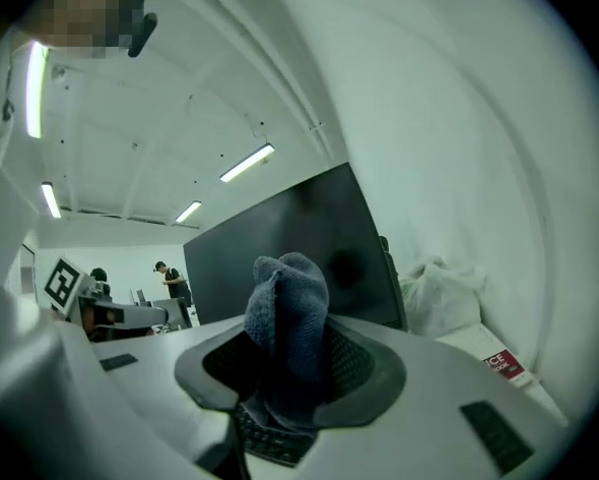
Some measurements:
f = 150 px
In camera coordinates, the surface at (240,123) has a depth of 2.1 metres.
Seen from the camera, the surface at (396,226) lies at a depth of 1.2 metres.
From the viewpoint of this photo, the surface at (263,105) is 1.9 metres away.
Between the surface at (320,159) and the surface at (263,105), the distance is 1.7 metres.
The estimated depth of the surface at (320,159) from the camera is 3.2 metres.
